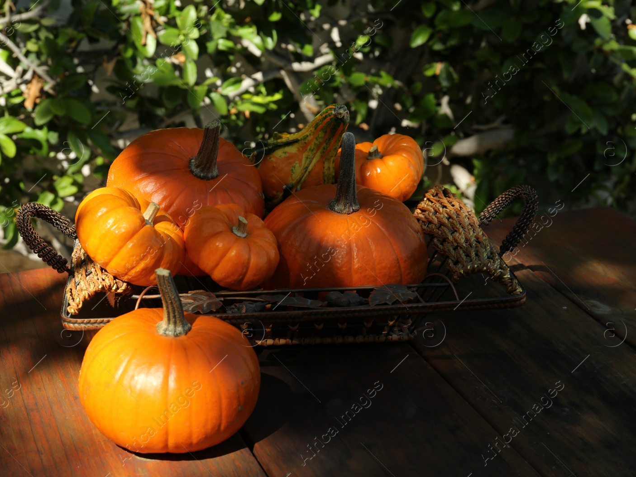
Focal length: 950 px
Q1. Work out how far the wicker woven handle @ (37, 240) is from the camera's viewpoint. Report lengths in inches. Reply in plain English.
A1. The depth is 40.8 inches.

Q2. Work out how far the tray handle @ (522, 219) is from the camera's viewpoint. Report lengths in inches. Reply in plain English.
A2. The depth is 43.6 inches.

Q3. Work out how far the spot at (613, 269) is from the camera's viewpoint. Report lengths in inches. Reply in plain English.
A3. The depth is 49.7 inches.

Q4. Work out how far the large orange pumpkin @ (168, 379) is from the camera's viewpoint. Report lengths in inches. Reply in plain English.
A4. The depth is 34.8 inches.

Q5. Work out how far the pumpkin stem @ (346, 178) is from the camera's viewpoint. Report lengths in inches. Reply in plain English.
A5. The depth is 42.2 inches.

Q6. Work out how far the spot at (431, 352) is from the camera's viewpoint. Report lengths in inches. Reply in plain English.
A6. The depth is 41.8 inches.

